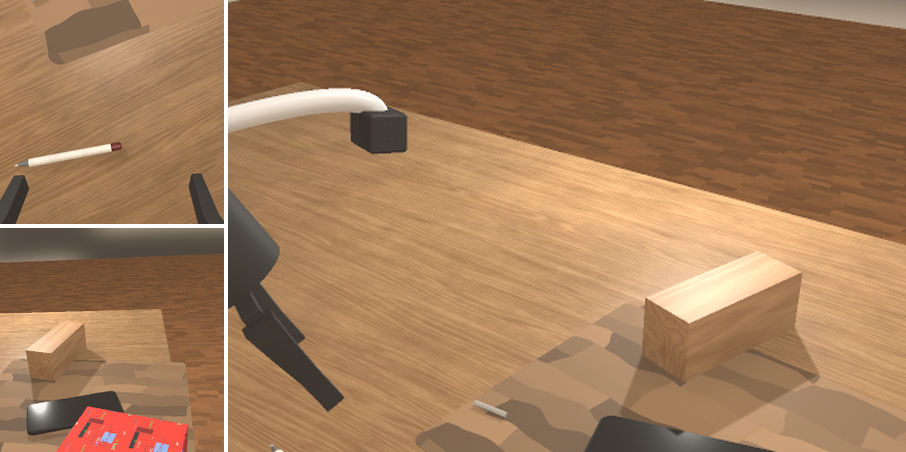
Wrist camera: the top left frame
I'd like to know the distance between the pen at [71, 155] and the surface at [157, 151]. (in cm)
9.1 centimeters
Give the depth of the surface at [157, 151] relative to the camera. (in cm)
26.3 centimeters
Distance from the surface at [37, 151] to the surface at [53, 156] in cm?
1.9 centimeters
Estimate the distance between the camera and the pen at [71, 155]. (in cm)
24.7 centimeters
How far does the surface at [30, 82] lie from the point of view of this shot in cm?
24.4 centimeters
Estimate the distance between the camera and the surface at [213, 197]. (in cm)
27.6 centimeters
